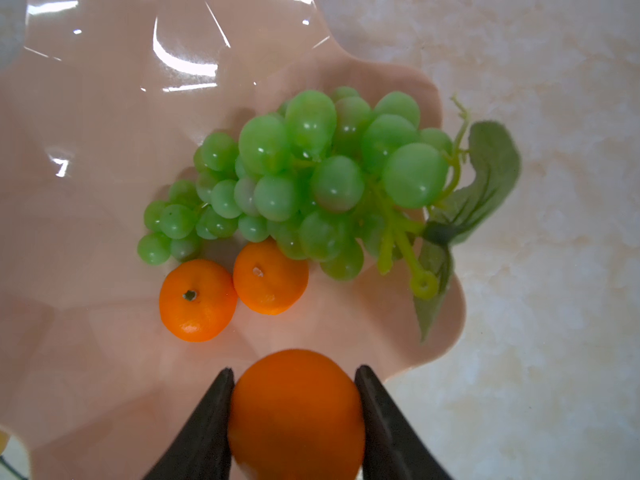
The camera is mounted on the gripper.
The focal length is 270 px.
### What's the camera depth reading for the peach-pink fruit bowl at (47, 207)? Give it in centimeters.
13.9

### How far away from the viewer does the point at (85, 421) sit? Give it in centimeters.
12.7

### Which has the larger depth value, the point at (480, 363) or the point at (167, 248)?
point at (480, 363)

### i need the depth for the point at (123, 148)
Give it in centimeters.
15.8

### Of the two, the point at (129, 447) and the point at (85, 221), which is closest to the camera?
point at (129, 447)

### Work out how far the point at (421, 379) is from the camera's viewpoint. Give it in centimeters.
19.5

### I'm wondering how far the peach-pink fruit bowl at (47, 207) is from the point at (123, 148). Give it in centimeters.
5.2

